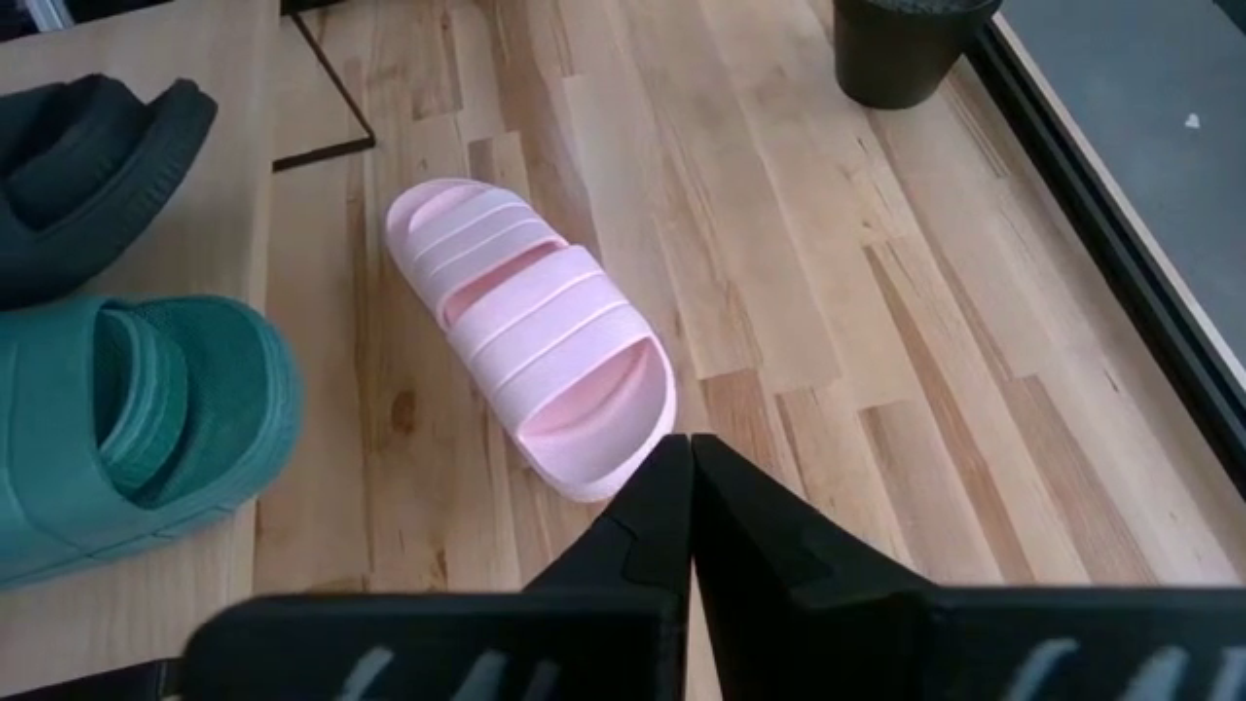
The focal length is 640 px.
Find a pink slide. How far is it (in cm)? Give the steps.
Pixel: (555, 343)
Opposite edges: (469, 370), (607, 278)
Size in the image = √((607 − 469)² + (370 − 278)²) = 166 px
Physical size ≈ 9.2 cm
Depth = focal length × physical size ÷ size in the image = 640 × 9.2 ÷ 166 = 35.5 cm
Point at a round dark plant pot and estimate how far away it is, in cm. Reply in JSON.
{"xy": [902, 37], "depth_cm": 43.0}
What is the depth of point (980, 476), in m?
0.377
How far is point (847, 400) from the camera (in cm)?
40.6
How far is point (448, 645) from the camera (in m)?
0.036
